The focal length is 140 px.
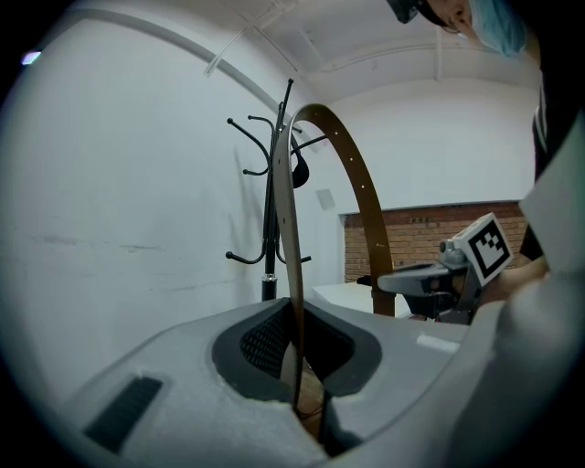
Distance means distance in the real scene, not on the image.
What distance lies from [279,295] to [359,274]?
0.958 m

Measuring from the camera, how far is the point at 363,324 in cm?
6.4

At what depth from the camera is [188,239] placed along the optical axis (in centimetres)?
46.9

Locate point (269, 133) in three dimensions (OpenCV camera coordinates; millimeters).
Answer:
(-169, -702, 852)

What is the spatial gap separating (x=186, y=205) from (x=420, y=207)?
1795 mm

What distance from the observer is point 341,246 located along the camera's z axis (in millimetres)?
1462

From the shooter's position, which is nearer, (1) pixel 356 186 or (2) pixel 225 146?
(1) pixel 356 186

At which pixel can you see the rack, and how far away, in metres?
(270, 219), 0.451 metres

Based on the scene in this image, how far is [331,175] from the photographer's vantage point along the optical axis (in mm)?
1506

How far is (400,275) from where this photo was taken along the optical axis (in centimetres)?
15.7

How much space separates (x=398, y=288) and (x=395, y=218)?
142.1 centimetres

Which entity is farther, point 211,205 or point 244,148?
point 244,148

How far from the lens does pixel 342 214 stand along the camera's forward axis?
1.429 meters

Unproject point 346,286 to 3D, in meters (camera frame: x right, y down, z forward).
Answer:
(0.438, 0.441, 1.039)

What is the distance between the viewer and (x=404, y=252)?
3.749ft

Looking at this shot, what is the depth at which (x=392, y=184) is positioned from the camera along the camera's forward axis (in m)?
1.155

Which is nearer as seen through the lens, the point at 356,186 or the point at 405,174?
the point at 356,186

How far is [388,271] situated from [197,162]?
0.737 metres
